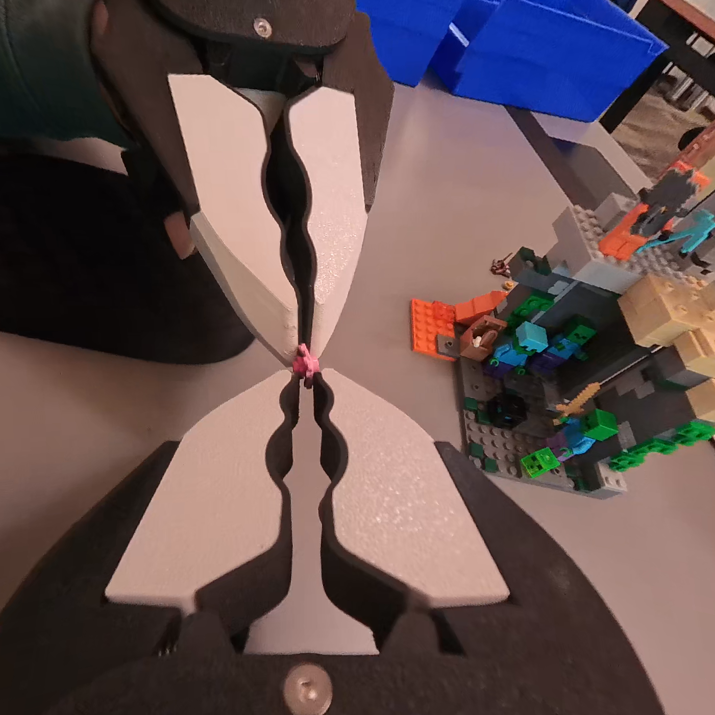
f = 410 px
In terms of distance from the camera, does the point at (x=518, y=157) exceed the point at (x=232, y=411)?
Yes
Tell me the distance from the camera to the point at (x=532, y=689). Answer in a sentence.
The range from the camera to the point at (x=532, y=689) is 2.0 in.
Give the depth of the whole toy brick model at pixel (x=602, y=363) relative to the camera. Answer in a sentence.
Looking through the camera, the whole toy brick model at pixel (x=602, y=363) is about 10.6 in away.
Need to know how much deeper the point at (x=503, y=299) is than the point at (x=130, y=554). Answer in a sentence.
The distance from the camera to the point at (x=503, y=299) minus the distance to the point at (x=130, y=554) comes out to 9.1 in.
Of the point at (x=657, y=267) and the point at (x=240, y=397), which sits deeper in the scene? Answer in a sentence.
Ranking the point at (x=657, y=267) and the point at (x=240, y=397) by depth, the farther comes out as the point at (x=657, y=267).
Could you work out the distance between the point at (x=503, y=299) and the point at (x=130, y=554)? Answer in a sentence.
Between the point at (x=503, y=299) and the point at (x=130, y=554), the distance is 10.8 in.
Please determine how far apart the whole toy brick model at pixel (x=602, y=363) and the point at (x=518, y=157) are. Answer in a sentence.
The Euclidean distance from the whole toy brick model at pixel (x=602, y=363) to the point at (x=518, y=157) measures 14.4 in.
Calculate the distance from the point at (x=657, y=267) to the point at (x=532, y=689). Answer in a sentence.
The real-world distance between the point at (x=657, y=267) and the point at (x=532, y=689) is approximately 9.9 in.
